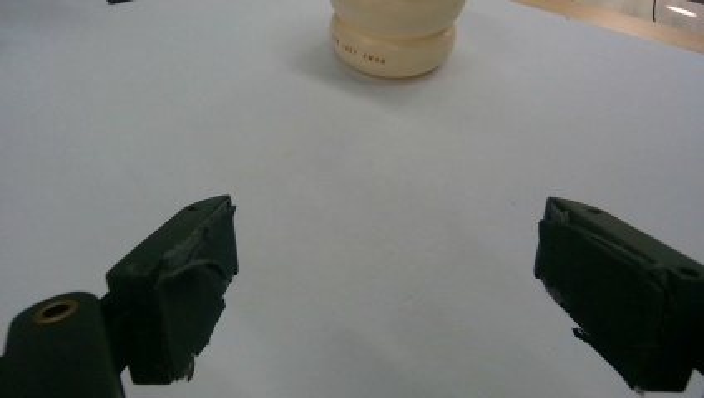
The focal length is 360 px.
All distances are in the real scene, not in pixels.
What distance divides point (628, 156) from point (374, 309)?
0.203m

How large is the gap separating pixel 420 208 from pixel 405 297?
56mm

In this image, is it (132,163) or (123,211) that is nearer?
(123,211)

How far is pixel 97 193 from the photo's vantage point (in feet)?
0.703

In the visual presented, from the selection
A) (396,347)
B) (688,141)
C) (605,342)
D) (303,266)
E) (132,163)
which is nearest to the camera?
(605,342)

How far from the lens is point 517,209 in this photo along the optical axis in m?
0.213

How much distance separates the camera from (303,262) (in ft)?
0.625

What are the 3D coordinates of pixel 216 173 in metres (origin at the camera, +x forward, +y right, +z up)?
(0.226, -0.084, 0.016)

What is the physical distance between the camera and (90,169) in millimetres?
224

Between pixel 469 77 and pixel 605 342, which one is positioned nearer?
pixel 605 342

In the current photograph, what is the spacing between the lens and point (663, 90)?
0.283 metres

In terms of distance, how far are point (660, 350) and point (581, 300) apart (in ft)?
0.055

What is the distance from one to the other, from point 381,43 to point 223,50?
0.458ft

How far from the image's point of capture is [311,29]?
13.05 inches

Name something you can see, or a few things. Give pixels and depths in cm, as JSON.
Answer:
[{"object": "wooden cup", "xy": [396, 38], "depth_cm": 25.6}]

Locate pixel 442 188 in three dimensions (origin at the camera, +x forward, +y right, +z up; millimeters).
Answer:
(222, 56, 6)

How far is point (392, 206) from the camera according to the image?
0.698ft

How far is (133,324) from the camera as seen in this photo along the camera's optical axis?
0.063m
